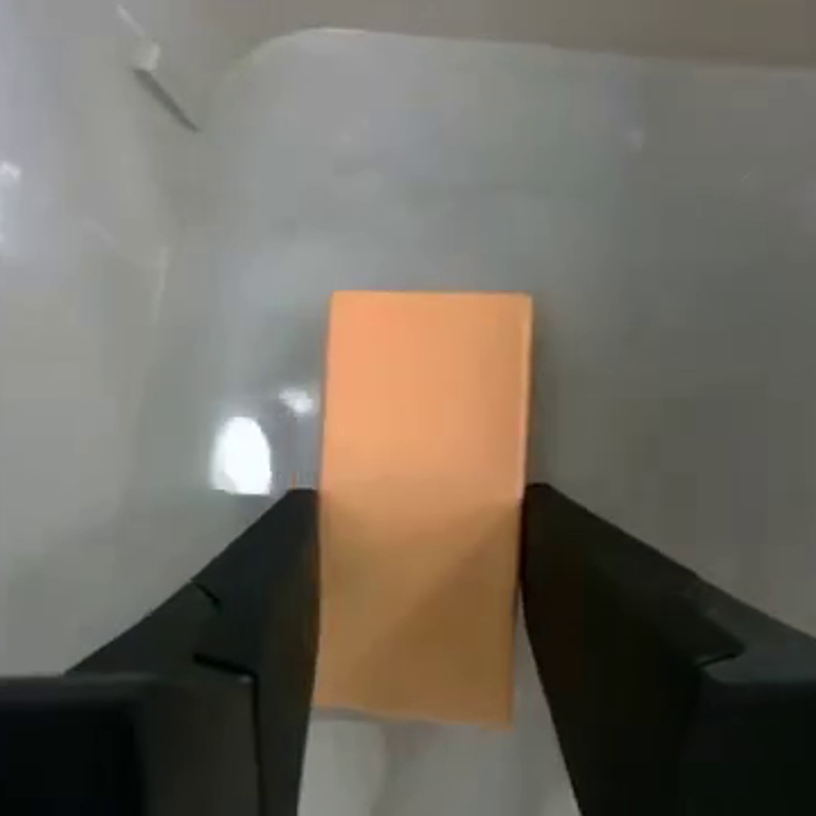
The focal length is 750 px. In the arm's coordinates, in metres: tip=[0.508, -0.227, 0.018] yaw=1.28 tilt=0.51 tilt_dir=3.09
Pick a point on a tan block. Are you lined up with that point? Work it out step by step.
Tan block: at (425, 490)
Where the gripper would land: (437, 531)
Offset right in the image ~ -0.002 m
Offset up in the image ~ 0.006 m
Image right, in the arm's axes = (cos(yaw), sin(yaw)) = (cos(1.28), sin(1.28)) = (0.287, 0.958)
Image up, in the arm's axes = (-sin(yaw), cos(yaw)) = (-0.958, 0.287)
Move = offset right * image right + offset up * image up = -0.002 * (0.287, 0.958) + 0.006 * (-0.958, 0.287) = (-0.006, 0.000) m
Target = tip + move = (0.508, -0.227) + (-0.006, 0.000) = (0.502, -0.227) m
Length of the move = sqrt((-0.006)**2 + 0.000**2) = 0.006 m
Lined up (within 0.02 m)? 0.006 < 0.02, so yes
